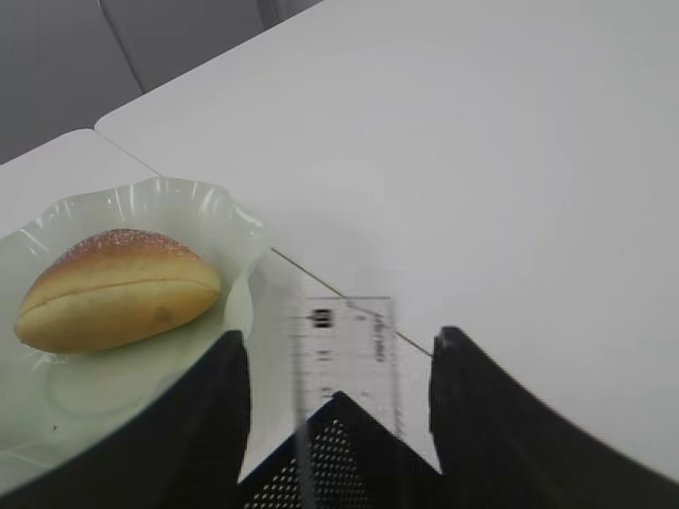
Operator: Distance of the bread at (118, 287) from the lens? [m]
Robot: Approximately 0.299 m.
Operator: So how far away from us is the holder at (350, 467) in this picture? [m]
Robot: Approximately 0.165 m.
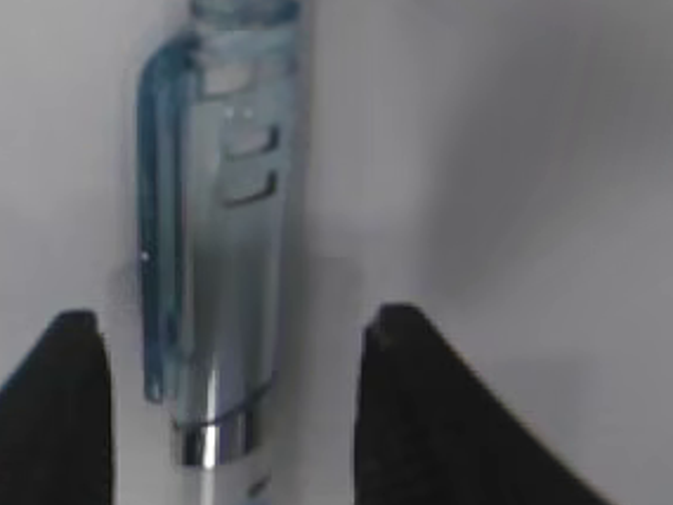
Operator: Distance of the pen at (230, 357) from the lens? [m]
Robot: Approximately 0.125 m.
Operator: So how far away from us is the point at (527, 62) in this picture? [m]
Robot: Approximately 0.118 m.
